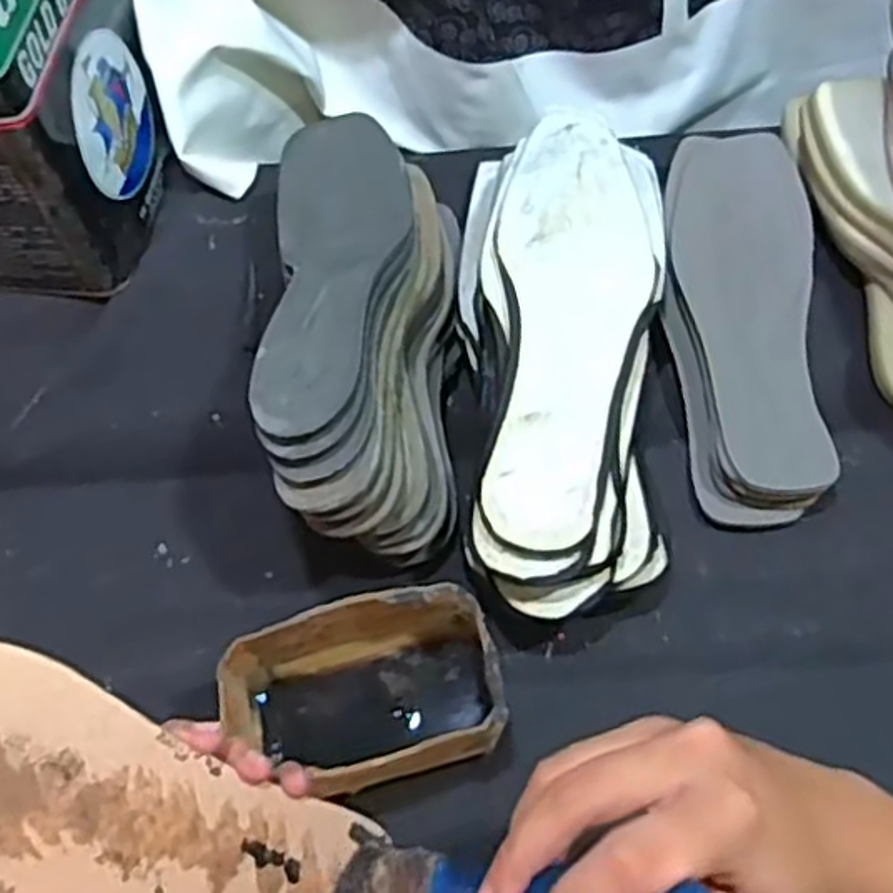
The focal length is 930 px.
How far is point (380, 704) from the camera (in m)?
0.413
